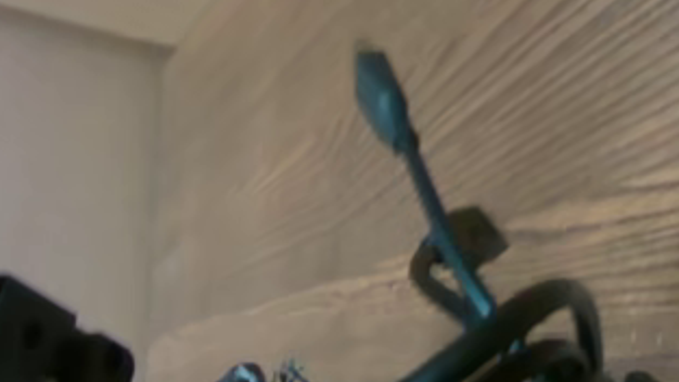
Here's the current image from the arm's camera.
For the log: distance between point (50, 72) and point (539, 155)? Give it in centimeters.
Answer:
79.4 cm.
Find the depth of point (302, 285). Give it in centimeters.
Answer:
56.5 cm.
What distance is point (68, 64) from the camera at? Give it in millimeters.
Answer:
982 mm.
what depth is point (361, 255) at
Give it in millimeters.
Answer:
490 mm.
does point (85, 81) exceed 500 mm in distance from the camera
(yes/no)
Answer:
Yes.
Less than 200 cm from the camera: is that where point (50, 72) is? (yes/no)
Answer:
Yes.
